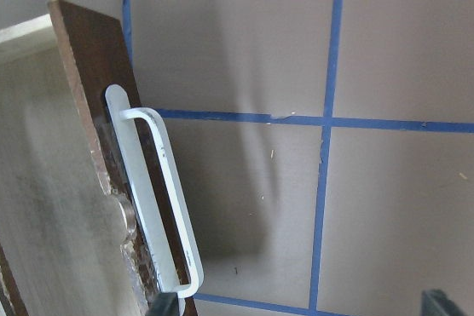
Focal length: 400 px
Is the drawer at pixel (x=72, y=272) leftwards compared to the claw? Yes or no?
Yes.
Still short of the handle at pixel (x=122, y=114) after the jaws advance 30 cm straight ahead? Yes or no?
No.
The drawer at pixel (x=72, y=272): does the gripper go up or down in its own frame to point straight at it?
For pointing at the drawer at pixel (x=72, y=272), the required vertical shift in the gripper's frame is down.
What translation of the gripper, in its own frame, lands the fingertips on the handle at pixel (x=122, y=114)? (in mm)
Shift 133 mm to the left, 74 mm up and 174 mm forward.
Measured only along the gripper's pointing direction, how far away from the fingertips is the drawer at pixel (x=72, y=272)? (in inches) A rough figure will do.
About 9 in along the axis.
